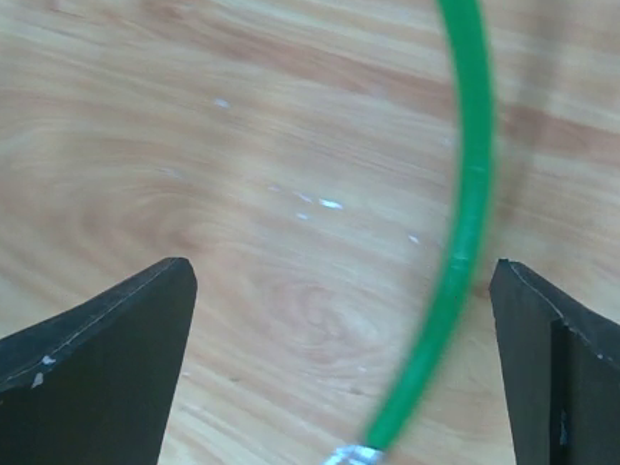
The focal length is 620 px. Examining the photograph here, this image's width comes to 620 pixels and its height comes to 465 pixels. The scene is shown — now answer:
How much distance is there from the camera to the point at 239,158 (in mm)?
273

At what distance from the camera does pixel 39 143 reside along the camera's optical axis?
316mm

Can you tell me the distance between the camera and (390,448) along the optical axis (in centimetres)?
24.3

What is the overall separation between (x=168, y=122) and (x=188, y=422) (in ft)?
0.443

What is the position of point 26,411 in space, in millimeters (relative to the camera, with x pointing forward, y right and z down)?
(83, -36, 23)

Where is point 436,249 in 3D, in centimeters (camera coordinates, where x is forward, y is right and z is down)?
(23.9, 5.0, 0.7)

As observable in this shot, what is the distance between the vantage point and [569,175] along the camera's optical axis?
0.221 meters

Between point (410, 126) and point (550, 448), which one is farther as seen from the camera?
point (410, 126)

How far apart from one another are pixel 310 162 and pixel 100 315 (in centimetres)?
16.2

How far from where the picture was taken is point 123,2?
300 mm

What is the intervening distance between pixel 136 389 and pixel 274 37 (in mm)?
190

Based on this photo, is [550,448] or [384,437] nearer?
[550,448]

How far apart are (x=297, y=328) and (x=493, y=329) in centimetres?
8.0

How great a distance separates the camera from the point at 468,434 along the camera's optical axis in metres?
0.232

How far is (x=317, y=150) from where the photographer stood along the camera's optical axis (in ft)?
0.850

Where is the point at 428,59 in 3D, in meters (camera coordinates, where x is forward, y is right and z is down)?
(0.242, 0.048, -0.070)

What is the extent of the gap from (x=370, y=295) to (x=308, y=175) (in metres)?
0.057

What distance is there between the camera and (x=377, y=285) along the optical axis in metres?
0.247

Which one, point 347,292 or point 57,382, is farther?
point 347,292

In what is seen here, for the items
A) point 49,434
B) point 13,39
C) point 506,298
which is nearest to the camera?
point 49,434

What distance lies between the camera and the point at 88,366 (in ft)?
0.326

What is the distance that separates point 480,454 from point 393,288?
0.230 feet

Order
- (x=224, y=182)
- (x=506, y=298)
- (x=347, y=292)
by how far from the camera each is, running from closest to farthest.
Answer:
1. (x=506, y=298)
2. (x=347, y=292)
3. (x=224, y=182)
